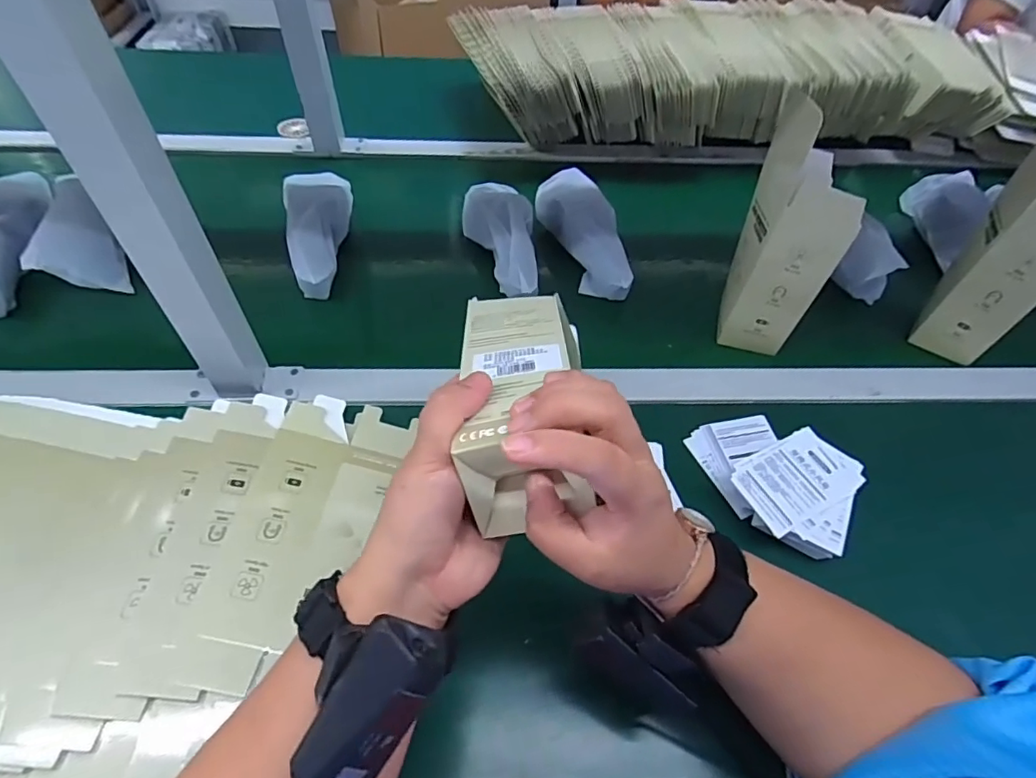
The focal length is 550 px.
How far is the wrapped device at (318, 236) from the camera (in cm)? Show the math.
Edges: (316, 173), (324, 300)
Actual size ≈ 14.6 cm
Size in pixels = sqrt((324 - 316)^2 + (300 - 173)^2) = 127 px
Depth = focal length * actual size / size in pixels = 550 * 14.6 / 127 = 63.2 cm
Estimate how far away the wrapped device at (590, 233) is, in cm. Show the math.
Edges: (553, 174), (624, 300)
Actual size ≈ 17.0 cm
Size in pixels = sqrt((624 - 553)^2 + (300 - 174)^2) = 145 px
Depth = focal length * actual size / size in pixels = 550 * 17.0 / 145 = 64.5 cm
